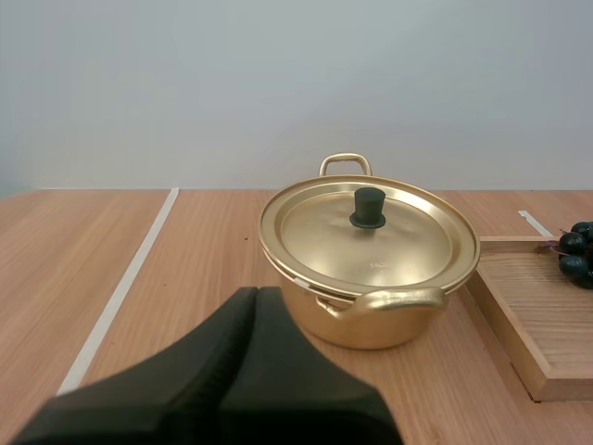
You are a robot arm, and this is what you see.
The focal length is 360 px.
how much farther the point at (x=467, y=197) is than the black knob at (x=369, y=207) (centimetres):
21.5
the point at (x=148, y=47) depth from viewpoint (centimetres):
39.1
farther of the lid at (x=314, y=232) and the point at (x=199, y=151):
point at (x=199, y=151)
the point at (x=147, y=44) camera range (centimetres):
39.0
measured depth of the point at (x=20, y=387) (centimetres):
23.9
